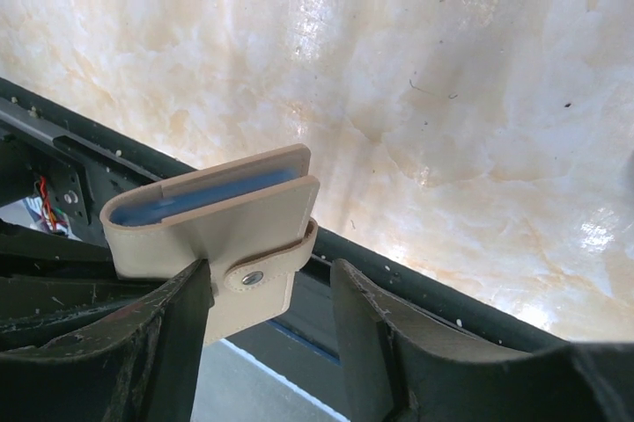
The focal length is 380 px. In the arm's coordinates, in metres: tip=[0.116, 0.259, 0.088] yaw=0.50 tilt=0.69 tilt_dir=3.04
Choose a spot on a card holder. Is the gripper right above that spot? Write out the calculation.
Card holder: at (250, 232)
Spot straight below the gripper: (290, 248)
Error right in the image ≈ -0.008 m
Error up in the image ≈ 0.014 m
Image right, in the arm's axes = (cos(yaw), sin(yaw)) = (cos(0.50), sin(0.50)) = (0.878, 0.479)
Image up, in the arm's axes = (-sin(yaw), cos(yaw)) = (-0.479, 0.878)
Move = error right × image right + error up × image up = -0.008 × (0.878, 0.479) + 0.014 × (-0.479, 0.878) = (-0.014, 0.008) m
New position = tip + move = (0.116, 0.259) + (-0.014, 0.008) = (0.102, 0.267) m
Length of the move = √((-0.014)² + 0.008²) = 0.016 m
Lined up (within 0.02 m)? 0.016 < 0.02, so yes
